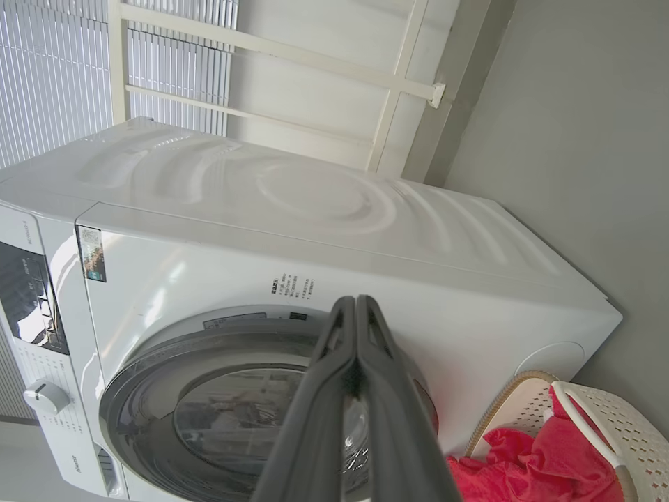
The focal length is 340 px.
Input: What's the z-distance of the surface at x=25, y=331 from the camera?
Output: Around 42 centimeters.
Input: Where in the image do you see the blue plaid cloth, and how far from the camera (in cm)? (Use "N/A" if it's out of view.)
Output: N/A
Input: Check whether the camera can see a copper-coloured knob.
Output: No.
